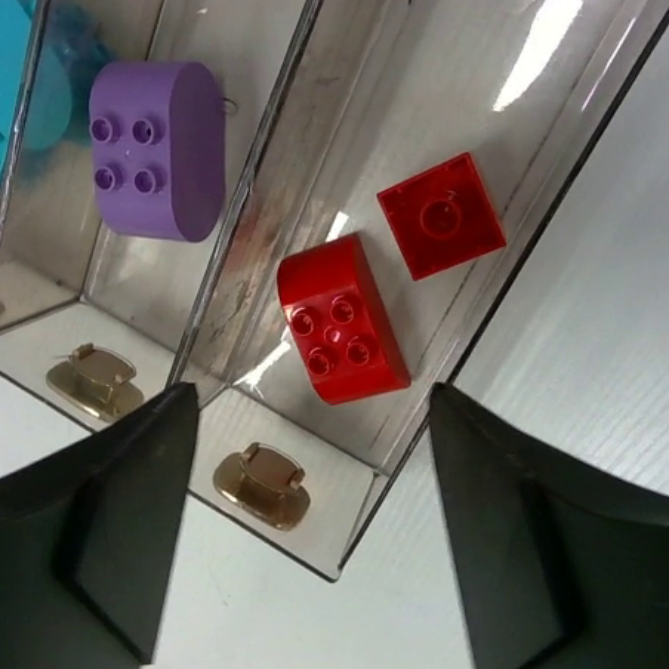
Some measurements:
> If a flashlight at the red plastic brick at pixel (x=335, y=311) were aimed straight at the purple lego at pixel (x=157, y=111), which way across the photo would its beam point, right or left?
Left
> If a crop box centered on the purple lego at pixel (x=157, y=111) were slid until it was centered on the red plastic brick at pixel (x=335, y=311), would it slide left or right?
Right
